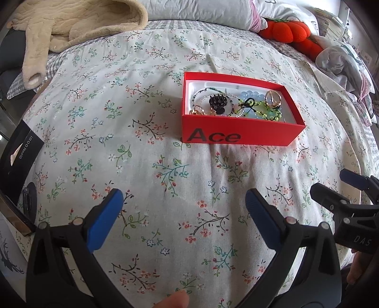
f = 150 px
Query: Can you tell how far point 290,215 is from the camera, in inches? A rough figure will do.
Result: Maybe 6in.
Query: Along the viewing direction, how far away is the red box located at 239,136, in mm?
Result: About 184mm.
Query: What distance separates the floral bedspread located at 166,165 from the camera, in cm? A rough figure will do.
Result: That's 18cm.
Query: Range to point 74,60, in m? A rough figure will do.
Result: That's 0.35m.
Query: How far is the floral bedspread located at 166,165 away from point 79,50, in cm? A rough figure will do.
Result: Around 56cm.
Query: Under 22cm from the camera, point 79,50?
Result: No.
